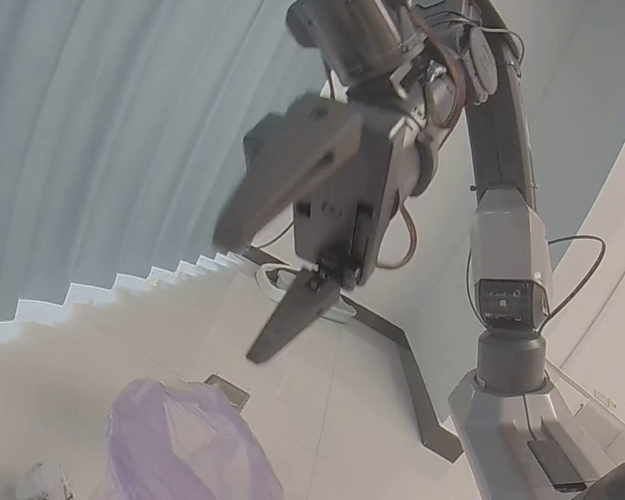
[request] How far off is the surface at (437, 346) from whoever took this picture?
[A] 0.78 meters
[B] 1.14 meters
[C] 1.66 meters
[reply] C
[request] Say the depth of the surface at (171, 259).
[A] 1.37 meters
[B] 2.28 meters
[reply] A
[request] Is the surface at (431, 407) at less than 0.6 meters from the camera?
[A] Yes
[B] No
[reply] B
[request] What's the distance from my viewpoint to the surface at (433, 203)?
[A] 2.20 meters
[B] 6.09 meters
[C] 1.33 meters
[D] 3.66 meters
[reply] A
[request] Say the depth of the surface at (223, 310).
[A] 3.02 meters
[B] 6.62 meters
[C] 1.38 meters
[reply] C
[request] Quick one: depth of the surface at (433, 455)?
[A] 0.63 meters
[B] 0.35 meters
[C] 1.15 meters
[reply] C
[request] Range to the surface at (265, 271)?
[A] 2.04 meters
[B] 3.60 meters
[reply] A
